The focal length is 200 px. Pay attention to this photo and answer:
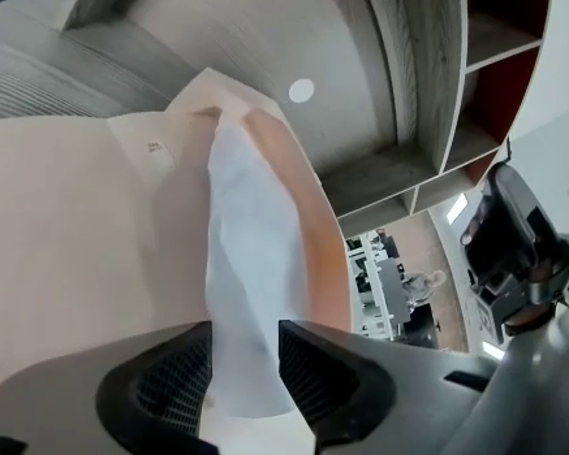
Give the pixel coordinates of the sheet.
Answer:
(250, 237)

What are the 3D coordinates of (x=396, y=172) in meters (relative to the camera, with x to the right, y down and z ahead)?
(0.308, -0.149, 0.512)

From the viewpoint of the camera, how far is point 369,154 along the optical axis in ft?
1.770

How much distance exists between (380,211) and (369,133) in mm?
380

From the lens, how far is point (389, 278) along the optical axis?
2.527m

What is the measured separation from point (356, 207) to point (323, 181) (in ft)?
0.415

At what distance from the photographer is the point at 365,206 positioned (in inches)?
21.17

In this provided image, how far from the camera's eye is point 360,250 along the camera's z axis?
300.0 cm

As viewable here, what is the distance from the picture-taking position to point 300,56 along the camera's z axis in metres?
0.269

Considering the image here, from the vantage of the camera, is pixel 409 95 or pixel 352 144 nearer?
pixel 409 95

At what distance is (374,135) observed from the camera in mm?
476

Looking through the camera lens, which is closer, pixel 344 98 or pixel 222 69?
pixel 222 69

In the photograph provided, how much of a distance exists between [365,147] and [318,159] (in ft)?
0.439

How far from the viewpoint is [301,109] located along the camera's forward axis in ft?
1.208

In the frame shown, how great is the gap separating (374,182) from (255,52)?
431mm

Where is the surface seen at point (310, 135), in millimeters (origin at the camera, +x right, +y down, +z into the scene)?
(65, -211, 438)

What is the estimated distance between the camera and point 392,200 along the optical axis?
744 millimetres

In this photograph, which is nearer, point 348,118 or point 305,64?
point 305,64
